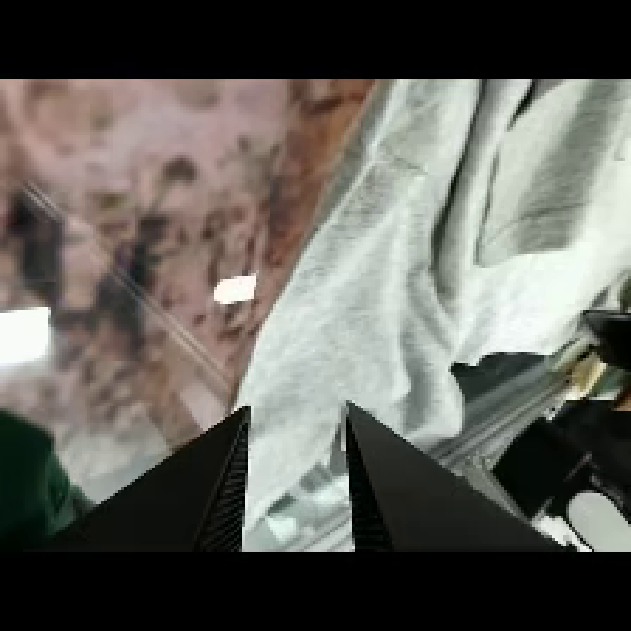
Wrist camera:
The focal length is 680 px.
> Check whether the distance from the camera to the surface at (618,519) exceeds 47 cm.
Yep.
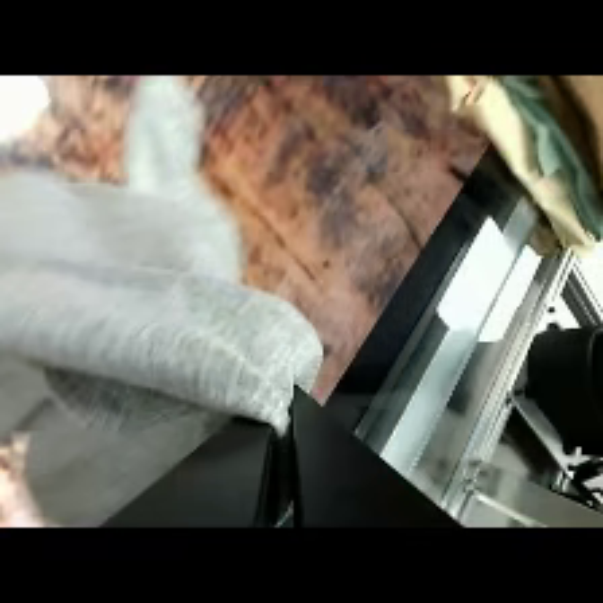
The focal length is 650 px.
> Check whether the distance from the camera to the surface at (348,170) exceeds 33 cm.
Yep.
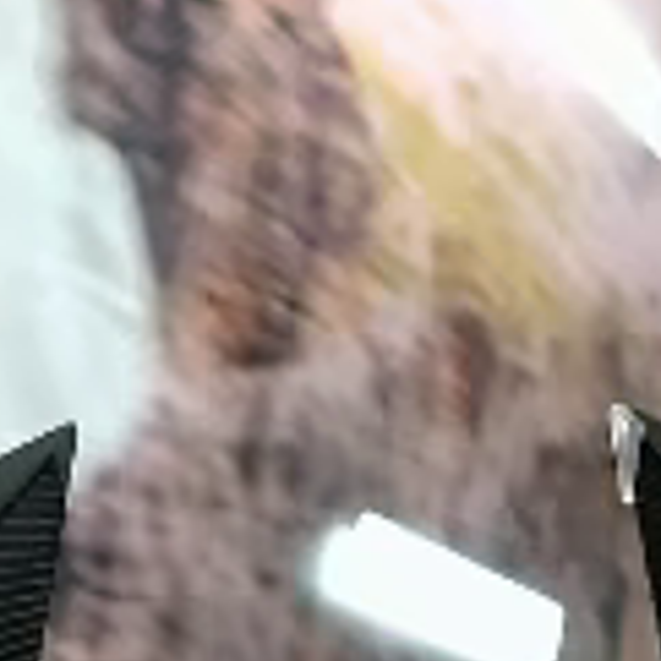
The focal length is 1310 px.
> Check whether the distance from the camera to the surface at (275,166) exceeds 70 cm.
Nope.
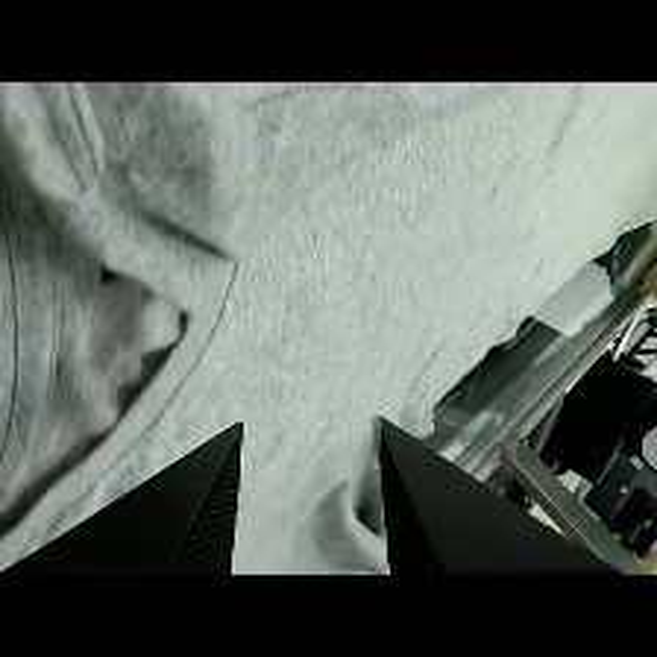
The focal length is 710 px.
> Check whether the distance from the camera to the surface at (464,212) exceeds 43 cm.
Nope.
